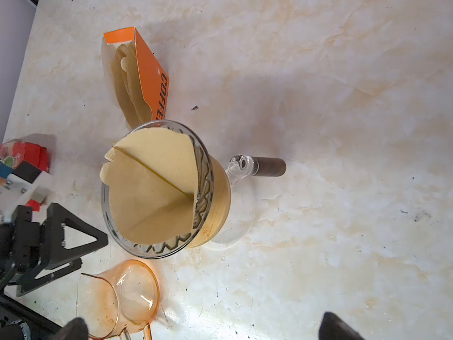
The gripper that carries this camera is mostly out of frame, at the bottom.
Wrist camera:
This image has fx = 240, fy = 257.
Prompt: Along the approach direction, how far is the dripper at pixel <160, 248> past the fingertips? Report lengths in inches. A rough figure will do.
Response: Approximately 3 in.

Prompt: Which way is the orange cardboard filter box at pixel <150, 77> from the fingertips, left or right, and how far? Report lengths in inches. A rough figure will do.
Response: 3 in left.

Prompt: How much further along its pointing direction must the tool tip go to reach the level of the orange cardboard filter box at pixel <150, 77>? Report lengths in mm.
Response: Approximately 338 mm.

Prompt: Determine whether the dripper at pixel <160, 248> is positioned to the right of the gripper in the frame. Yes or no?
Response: No.

